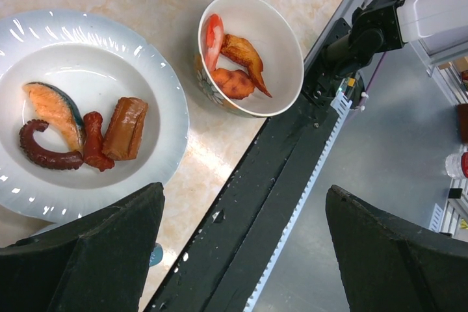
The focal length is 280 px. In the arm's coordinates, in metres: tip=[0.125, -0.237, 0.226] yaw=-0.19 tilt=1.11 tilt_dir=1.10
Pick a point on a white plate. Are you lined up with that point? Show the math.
White plate: at (64, 48)
Spot straight below the gripper: (153, 198)
Error right in the picture: about -0.104 m
Error up in the picture: about 0.146 m
Picture right, in the arm's axes = (cos(yaw), sin(yaw)) = (cos(-0.19), sin(-0.19)) = (0.982, -0.189)
Picture up, in the arm's axes = (-sin(yaw), cos(yaw)) = (0.189, 0.982)
Move = error right * picture right + error up * picture up = -0.104 * (0.982, -0.189) + 0.146 * (0.189, 0.982) = (-0.075, 0.163) m
Target = tip + move = (0.125, -0.237) + (-0.075, 0.163) = (0.050, -0.074) m
Distance to move = sqrt((-0.075)^2 + 0.163^2) = 0.179 m
Lined up (within 0.02 m)? 0.179 >= 0.02, so no
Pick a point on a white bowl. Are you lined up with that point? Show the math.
White bowl: at (253, 21)
Spot straight below the gripper: (153, 198)
Error right in the picture: about 0.109 m
Error up in the picture: about 0.242 m
Picture right, in the arm's axes = (cos(yaw), sin(yaw)) = (cos(-0.19), sin(-0.19)) = (0.982, -0.189)
Picture up, in the arm's axes = (-sin(yaw), cos(yaw)) = (0.189, 0.982)
Move = error right * picture right + error up * picture up = 0.109 * (0.982, -0.189) + 0.242 * (0.189, 0.982) = (0.153, 0.217) m
Target = tip + move = (0.125, -0.237) + (0.153, 0.217) = (0.278, -0.020) m
Distance to move = sqrt(0.153^2 + 0.217^2) = 0.266 m
Lined up (within 0.02 m)? 0.266 >= 0.02, so no
